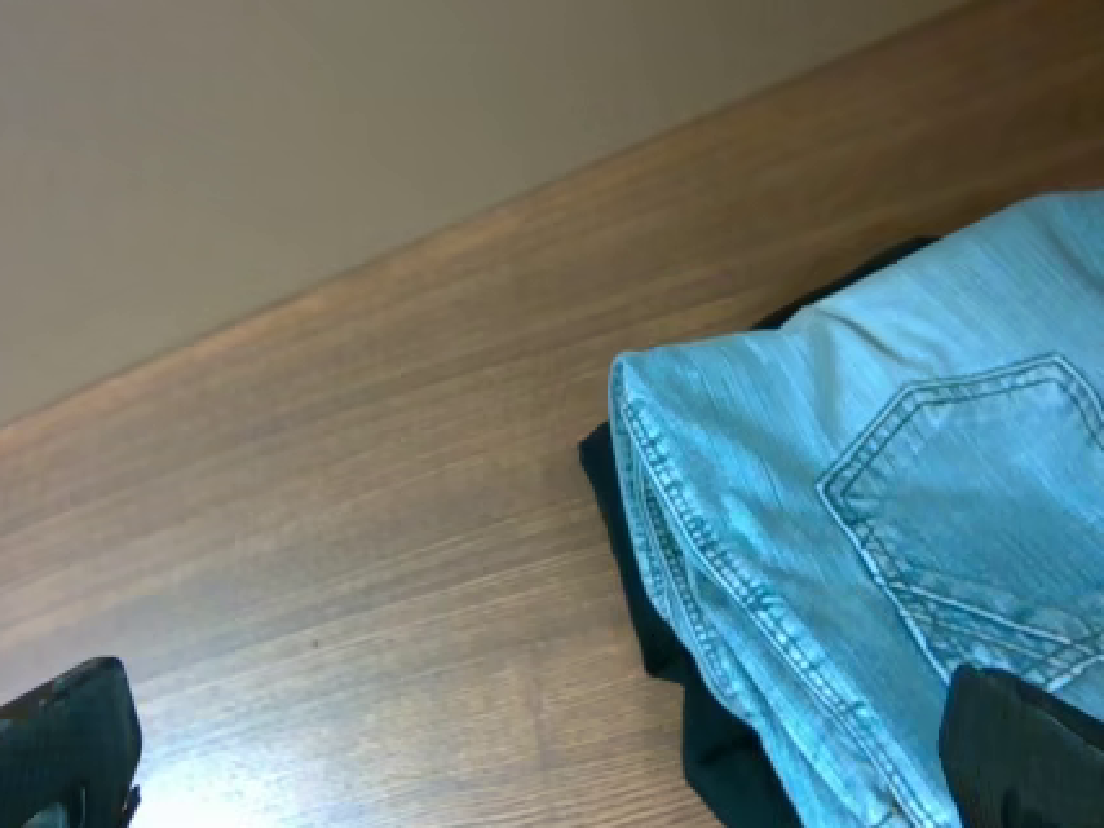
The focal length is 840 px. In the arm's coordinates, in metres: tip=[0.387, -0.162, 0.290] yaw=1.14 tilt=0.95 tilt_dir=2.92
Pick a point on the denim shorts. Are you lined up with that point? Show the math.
Denim shorts: at (981, 529)
Where the gripper would land if lowered straight down: (758, 801)
Gap right in the picture: about 0.094 m
Gap up in the picture: about 0.090 m
Picture right, in the arm's axes = (cos(yaw), sin(yaw)) = (cos(1.14), sin(1.14)) = (0.418, 0.909)
Picture up, in the arm's axes = (-sin(yaw), cos(yaw)) = (-0.909, 0.418)
Move = gap right * picture right + gap up * picture up = 0.094 * (0.418, 0.909) + 0.090 * (-0.909, 0.418) = (-0.043, 0.123) m
Goal = tip + move = (0.387, -0.162) + (-0.043, 0.123) = (0.344, -0.039) m
Distance to move = sqrt((-0.043)^2 + 0.123^2) = 0.130 m
Lined up (within 0.02 m)? 0.130 >= 0.02, so no
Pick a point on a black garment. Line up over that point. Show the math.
Black garment: at (735, 736)
Where the gripper would land if lowered straight down: (758, 801)
Gap right in the picture: about -0.006 m
Gap up in the picture: about 0.022 m
Picture right, in the arm's axes = (cos(yaw), sin(yaw)) = (cos(1.14), sin(1.14)) = (0.418, 0.909)
Picture up, in the arm's axes = (-sin(yaw), cos(yaw)) = (-0.909, 0.418)
Move = gap right * picture right + gap up * picture up = -0.006 * (0.418, 0.909) + 0.022 * (-0.909, 0.418) = (-0.023, 0.004) m
Goal = tip + move = (0.387, -0.162) + (-0.023, 0.004) = (0.364, -0.158) m
Distance to move = sqrt((-0.023)^2 + 0.004^2) = 0.023 m
Lined up already (within 0.02 m)? 0.023 >= 0.02, so no
